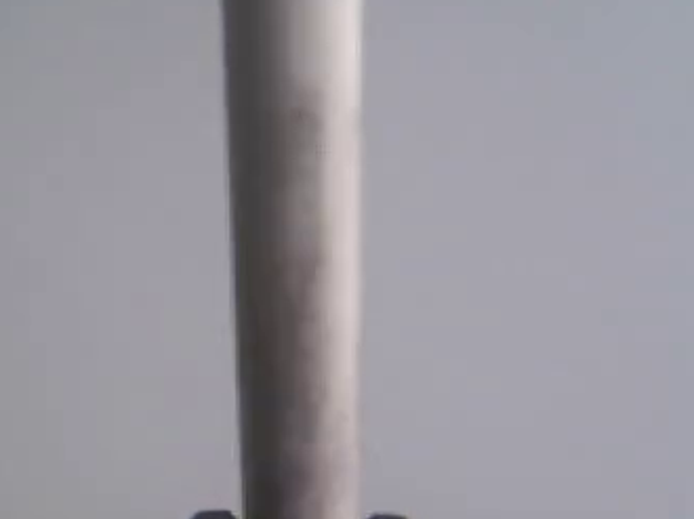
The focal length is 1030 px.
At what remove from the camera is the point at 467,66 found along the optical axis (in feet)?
1.574

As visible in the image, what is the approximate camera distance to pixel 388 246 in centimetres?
49.9

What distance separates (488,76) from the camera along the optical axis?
0.479 meters

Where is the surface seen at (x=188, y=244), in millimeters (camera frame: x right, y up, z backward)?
(-80, 7, -518)

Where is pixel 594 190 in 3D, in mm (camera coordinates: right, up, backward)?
(112, 31, -478)

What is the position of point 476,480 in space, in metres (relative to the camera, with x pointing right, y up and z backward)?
(0.064, -0.109, -0.511)

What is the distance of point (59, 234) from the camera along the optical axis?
0.531 metres

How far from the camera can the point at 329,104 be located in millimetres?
75

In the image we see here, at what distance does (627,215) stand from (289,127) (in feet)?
1.390

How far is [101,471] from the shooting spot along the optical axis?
1.810 ft

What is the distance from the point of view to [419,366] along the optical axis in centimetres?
50.6

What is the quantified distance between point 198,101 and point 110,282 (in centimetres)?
10.5

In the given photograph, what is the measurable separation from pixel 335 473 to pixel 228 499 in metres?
0.475

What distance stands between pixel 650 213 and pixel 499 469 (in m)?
0.142

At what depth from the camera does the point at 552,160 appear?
479 millimetres

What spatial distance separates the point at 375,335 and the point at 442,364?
36mm

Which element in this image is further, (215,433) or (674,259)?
(215,433)

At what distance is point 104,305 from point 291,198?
0.474 metres

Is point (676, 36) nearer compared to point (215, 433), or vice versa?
point (676, 36)

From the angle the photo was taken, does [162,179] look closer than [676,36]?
No

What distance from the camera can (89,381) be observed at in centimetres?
54.3
